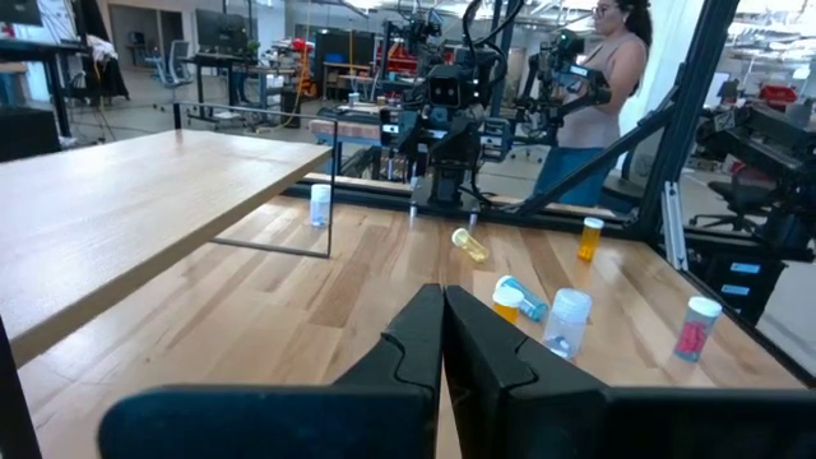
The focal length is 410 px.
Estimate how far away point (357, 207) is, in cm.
75.4
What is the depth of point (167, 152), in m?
0.395
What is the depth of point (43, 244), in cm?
20.4
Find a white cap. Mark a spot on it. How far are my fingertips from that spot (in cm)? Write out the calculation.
Where the fingertips would meet: pixel (449, 305), depth ≈ 11.0 cm
White cap: pixel (574, 301), depth ≈ 37.7 cm
Forward = object depth - fingertip depth = 37.7 - 11.0 = 26.7 cm
Right of the fingertips ≈ 14.0 cm
Down from the fingertips ≈ 4.3 cm
Straight-line distance = sqrt(forward^2 + right^2 + down^2) = sqrt(26.7^2 + 14.0^2 + 4.3^2) = 30.5 cm
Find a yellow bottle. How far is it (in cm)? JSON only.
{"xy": [463, 240], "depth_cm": 61.5}
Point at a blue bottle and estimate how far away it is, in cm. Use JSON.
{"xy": [533, 306], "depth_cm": 45.7}
